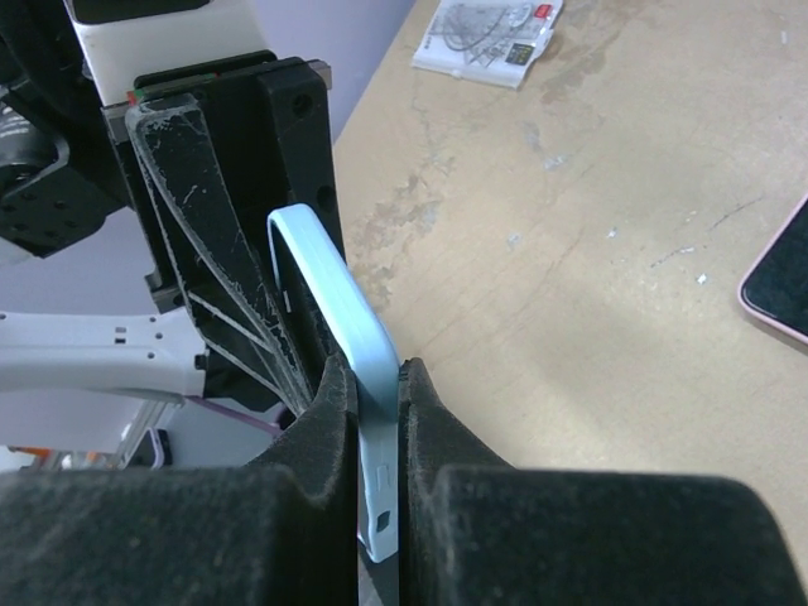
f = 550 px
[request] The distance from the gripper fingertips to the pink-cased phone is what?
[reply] about 25.3 cm
